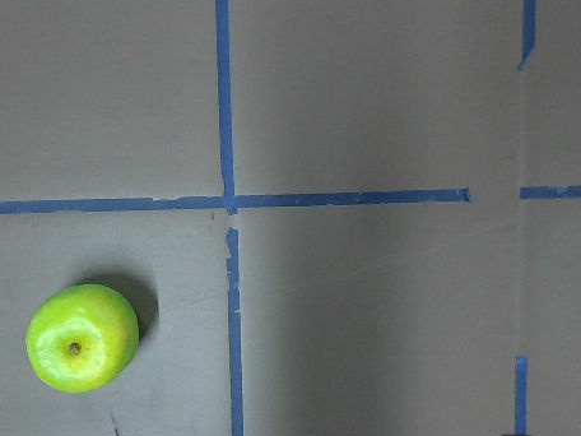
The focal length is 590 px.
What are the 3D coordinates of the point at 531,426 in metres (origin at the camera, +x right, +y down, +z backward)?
(0.205, 0.178, -0.505)

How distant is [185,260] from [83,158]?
4.58 inches

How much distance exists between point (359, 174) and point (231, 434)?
9.62 inches

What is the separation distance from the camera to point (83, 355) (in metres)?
0.421

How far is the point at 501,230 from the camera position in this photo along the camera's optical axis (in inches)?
19.35

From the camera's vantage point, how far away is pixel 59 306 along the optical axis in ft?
1.397

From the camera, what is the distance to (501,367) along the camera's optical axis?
0.500m

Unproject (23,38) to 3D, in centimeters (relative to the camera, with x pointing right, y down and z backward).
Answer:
(-21.2, -14.2, -46.6)

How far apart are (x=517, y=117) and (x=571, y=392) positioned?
235 mm

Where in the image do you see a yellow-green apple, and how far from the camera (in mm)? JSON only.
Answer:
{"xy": [83, 338], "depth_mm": 421}

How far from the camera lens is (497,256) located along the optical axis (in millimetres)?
493

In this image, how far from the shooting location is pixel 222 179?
480 mm

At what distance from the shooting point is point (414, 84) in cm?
48.0

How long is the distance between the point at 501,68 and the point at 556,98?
5.1 cm

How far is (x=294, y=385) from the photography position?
1.624 ft
